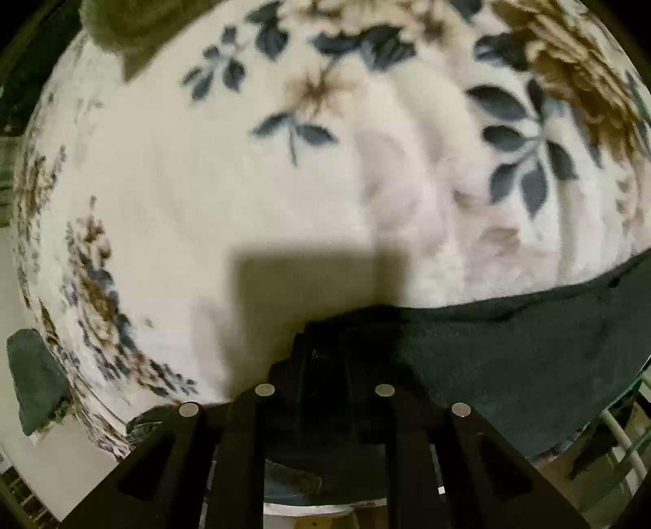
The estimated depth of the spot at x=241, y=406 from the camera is 7 cm.
